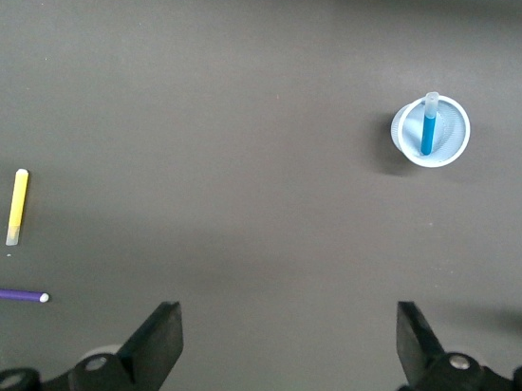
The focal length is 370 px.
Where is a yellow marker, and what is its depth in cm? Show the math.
Location: (22, 174)
Opposite edges: (11, 245), (23, 169)
Span in pixels = √((23 − 11)² + (245 − 169)²) = 77 px
Actual span ≈ 13.4 cm
Depth = focal length × actual span / span in pixels = 370 × 13.4 / 77 = 64.4 cm
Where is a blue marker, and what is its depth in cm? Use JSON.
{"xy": [431, 102], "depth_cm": 44.8}
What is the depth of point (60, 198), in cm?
60.6
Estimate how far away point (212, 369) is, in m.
0.630
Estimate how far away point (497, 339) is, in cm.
59.2
